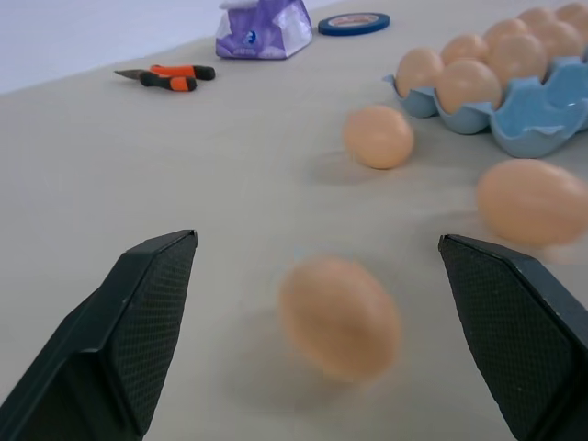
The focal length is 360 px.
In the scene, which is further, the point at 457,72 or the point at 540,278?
the point at 457,72

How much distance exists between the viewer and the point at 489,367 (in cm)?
7.8

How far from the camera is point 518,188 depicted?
0.158 m

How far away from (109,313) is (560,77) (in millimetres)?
298

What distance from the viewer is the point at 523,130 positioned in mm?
224

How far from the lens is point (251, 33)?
0.476 m

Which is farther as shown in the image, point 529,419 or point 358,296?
point 358,296

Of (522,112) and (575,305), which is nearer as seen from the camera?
(575,305)

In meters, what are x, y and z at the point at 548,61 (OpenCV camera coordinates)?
(0.179, -0.113, 0.251)

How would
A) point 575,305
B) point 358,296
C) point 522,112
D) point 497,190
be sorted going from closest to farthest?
1. point 575,305
2. point 358,296
3. point 497,190
4. point 522,112

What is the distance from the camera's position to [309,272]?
13.1cm

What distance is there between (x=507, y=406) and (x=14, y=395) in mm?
87

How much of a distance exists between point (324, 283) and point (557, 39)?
0.265 meters

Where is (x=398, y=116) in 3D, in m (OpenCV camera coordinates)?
(0.065, -0.066, 0.226)

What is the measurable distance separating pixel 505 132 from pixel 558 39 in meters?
0.092

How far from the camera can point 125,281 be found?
0.068 m

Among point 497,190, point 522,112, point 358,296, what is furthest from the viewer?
point 522,112

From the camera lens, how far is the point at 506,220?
0.532 ft

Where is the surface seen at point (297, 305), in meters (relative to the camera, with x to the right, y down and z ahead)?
(0.001, 0.029, 0.127)

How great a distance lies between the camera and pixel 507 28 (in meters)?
0.281

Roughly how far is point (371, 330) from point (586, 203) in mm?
108

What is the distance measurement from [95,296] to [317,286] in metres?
0.076

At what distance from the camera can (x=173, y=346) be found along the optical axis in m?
0.083
